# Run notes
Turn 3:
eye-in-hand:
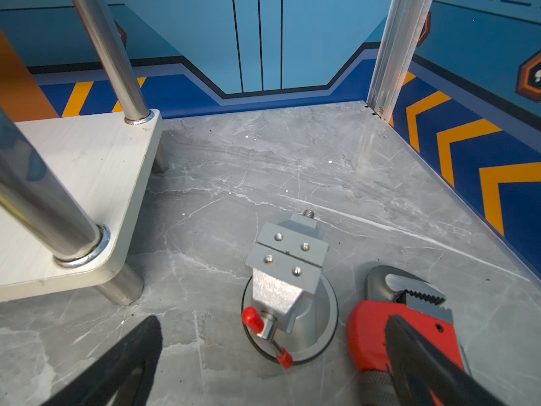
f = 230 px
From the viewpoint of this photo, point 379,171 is 11.3 in away.
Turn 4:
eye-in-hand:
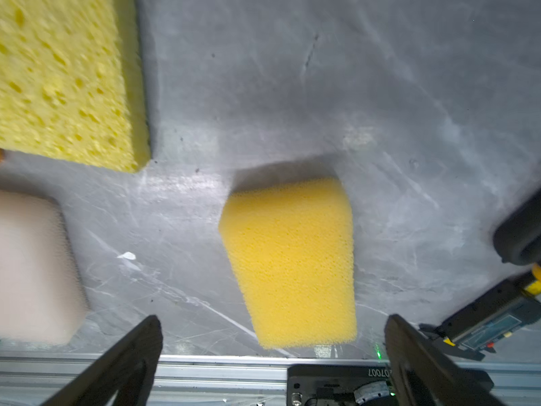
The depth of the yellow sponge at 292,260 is 5.2 in.
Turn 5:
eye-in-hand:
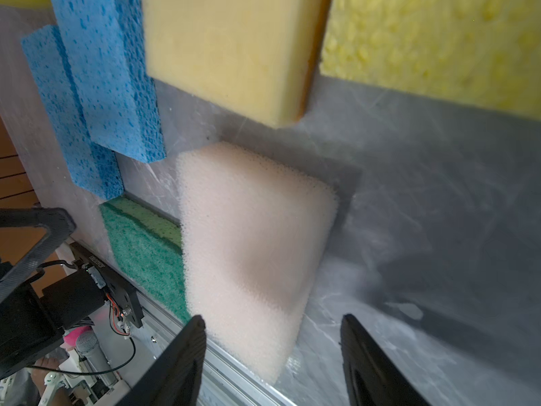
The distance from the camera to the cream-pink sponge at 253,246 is 3.9 in.
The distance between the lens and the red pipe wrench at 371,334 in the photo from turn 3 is 5.8 in.
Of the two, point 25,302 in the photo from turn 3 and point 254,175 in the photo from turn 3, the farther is point 254,175 in the photo from turn 3.
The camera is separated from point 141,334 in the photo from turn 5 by 14.0 in.
